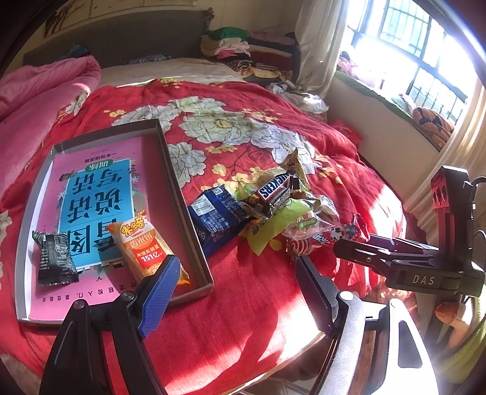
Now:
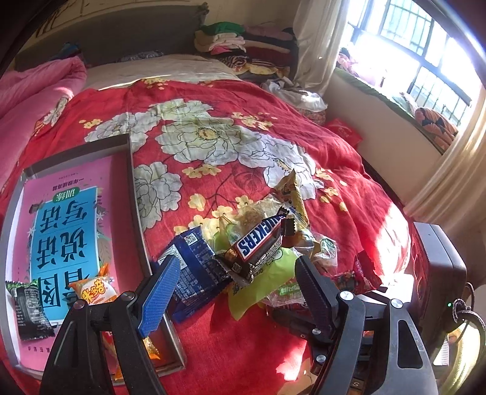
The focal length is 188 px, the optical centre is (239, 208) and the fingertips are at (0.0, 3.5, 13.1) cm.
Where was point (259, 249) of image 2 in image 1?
[275, 193]
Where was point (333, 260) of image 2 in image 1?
[334, 211]
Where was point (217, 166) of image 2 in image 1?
[233, 146]
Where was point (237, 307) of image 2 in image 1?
[257, 244]
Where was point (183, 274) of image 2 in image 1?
[212, 214]
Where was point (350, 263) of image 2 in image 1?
[347, 221]
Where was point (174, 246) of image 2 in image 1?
[204, 195]
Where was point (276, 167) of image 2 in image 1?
[281, 149]
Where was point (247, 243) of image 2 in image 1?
[266, 190]
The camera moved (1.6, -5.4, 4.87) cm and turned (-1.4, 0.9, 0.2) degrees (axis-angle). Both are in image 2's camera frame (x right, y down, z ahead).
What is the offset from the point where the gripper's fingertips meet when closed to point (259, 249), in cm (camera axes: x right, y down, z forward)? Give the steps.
Same point in image 1: (275, 193)
Lens distortion: small
Without the rotation = (275, 193) rotated by (1.4, -0.9, -0.2) degrees = (272, 188)
Parallax in y = 188 - 249 = -61 px
Pixels from centre = 188 - 208 = -20 px
Depth = (focal length * move down - pixels from centre * move ahead) / parallax = (188 * (-5.4) - (-20) * 4.87) / (-61) = (-1015.2 - (-97.4)) / (-61) = -917.8 / (-61) = 15.0 cm
Right of the camera = (x - centre x) * depth / focal length = (259 - 239) * 15.0 / 188 = 1.6 cm
Down from the camera = (y - centre y) * depth / focal length = (249 - 208) * 15.0 / 188 = 3.3 cm
From the fingertips = (right, down, depth) - fingertips = (1.6, 3.3, 15.0) - (0.0, 3.5, 13.1) = (1.6, -0.2, 1.9) cm
Between the fingers? no
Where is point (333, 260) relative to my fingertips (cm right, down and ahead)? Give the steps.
Same point in image 1: (334, 211)
Lens distortion: too large to triangulate
Depth by eye ~ 18.1 cm
Right of the camera ~ 10.2 cm
Down from the camera ~ 5.7 cm
From the fingertips = (right, down, depth) - fingertips = (10.2, 5.7, 18.1) - (0.0, 3.5, 13.1) = (10.2, 2.2, 5.0) cm
Between the fingers? no
